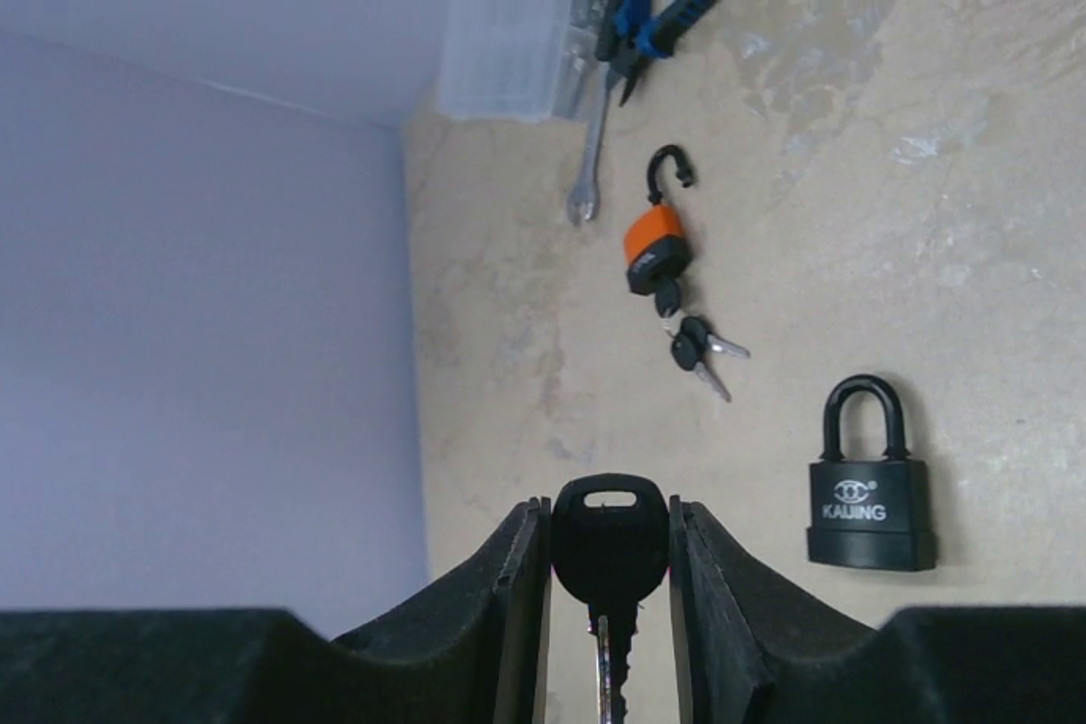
Measuring horizontal pixel position from the image's left edge, is the key at (608, 537) nearer to that edge than the black padlock?
A) no
B) yes
=> B)
With the origin at the key at (608, 537) and x increasing to the left in the image, is the black padlock's x coordinate negative or positive?
A) negative
B) positive
=> A)
In a camera coordinate system whose z axis points into the scene, would the black padlock sit at a lower z than the key at (608, 537)?
A) no
B) yes
=> A)
